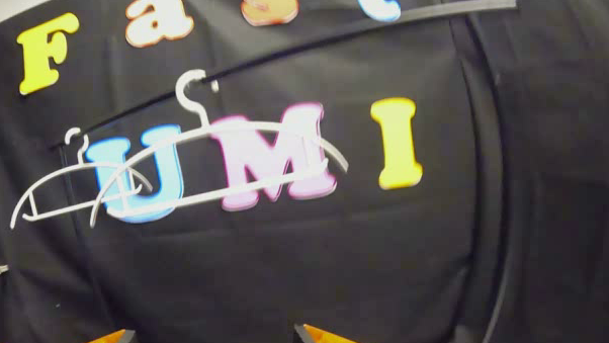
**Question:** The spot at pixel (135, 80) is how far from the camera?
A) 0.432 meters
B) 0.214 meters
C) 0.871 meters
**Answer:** C

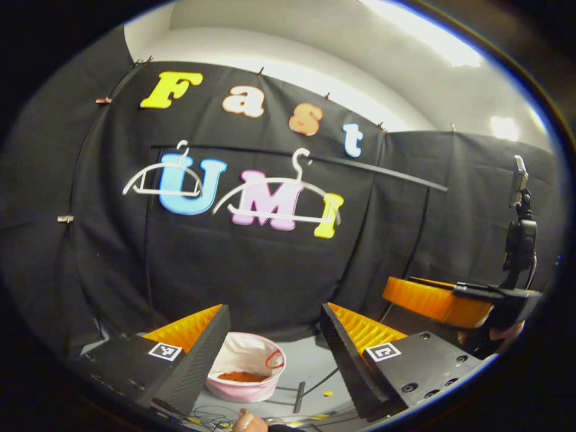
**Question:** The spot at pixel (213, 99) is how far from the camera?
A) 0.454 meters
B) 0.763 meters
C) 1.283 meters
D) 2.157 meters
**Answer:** B

